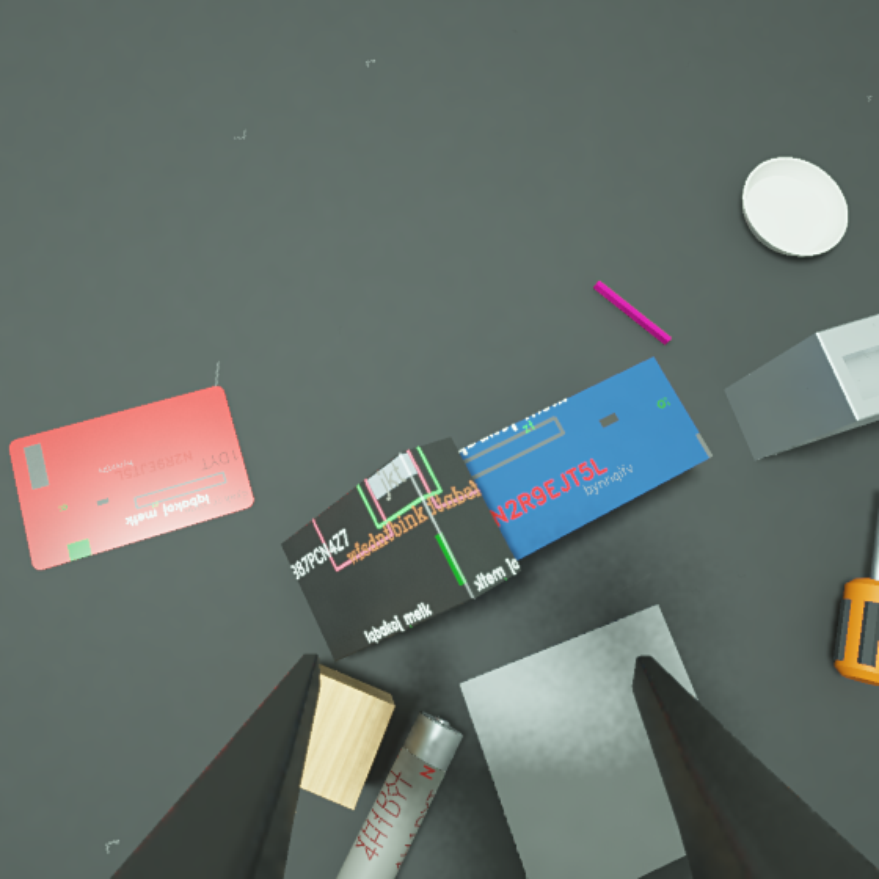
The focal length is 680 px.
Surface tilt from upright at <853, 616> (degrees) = 24
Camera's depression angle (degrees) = 75
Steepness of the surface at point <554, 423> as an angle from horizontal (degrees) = 0
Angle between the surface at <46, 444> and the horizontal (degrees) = 0
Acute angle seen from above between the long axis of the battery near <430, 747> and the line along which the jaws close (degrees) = 62
